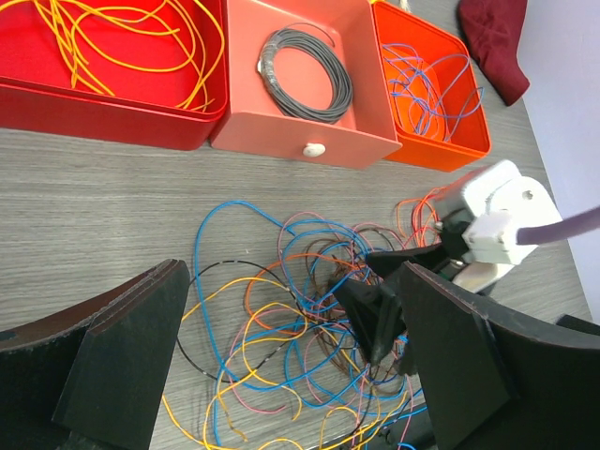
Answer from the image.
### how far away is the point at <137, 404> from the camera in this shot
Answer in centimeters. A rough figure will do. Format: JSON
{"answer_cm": 10}

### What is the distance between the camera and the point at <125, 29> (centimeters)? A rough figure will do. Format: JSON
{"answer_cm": 32}

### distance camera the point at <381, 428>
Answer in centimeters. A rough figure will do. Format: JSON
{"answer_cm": 35}

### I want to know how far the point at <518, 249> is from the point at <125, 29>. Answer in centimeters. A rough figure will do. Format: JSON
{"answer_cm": 35}

